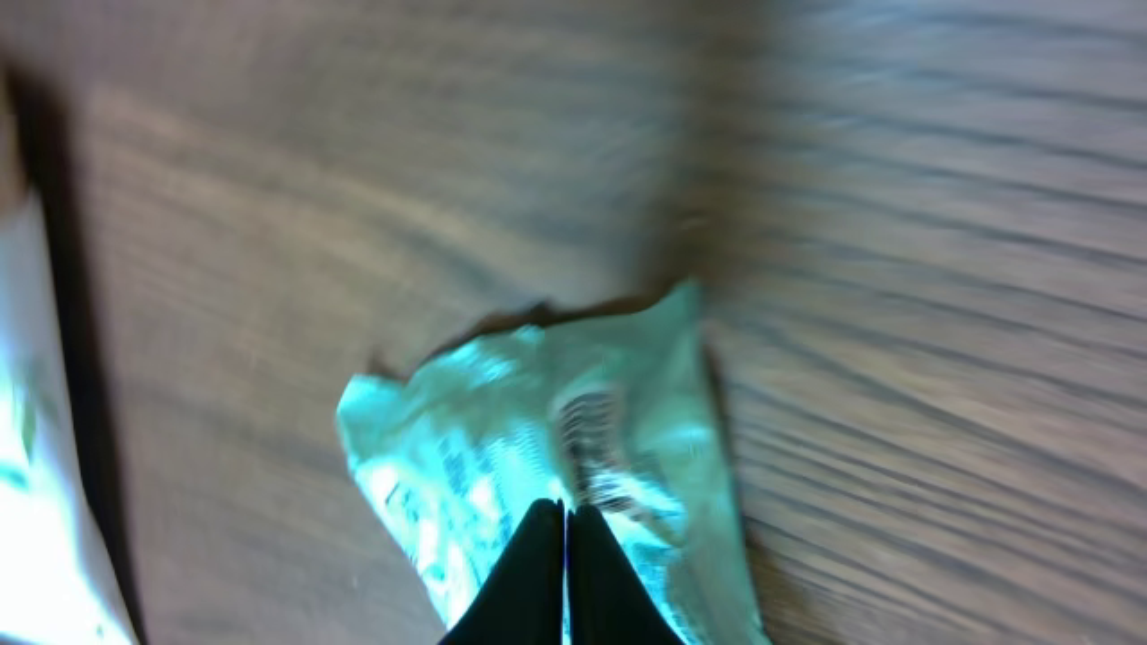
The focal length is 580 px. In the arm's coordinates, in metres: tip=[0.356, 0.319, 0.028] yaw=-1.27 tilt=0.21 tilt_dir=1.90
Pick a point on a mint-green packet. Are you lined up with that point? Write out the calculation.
Mint-green packet: pixel (560, 411)
Going straight down, the gripper lands at: (594, 442)
Error right in the image ≈ -0.007 m
Error up in the image ≈ 0.005 m
Image right, in the arm's axes = (cos(yaw), sin(yaw)) = (cos(-1.27), sin(-1.27)) = (0.296, -0.955)
Image up, in the arm's axes = (-sin(yaw), cos(yaw)) = (0.955, 0.296)
Move = error right · image right + error up · image up = -0.007 · (0.296, -0.955) + 0.005 · (0.955, 0.296) = (0.003, 0.008) m
Target = tip + move = (0.356, 0.319) + (0.003, 0.008) = (0.359, 0.327) m
Distance to move = √(0.003² + 0.008²) = 0.009 m
Lined up (within 0.02 m)? 0.009 < 0.02, so yes
